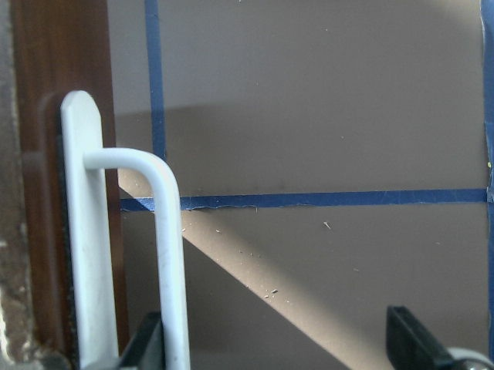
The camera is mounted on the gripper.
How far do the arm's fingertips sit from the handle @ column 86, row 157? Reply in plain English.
The handle @ column 86, row 157 is 10.3 cm away.
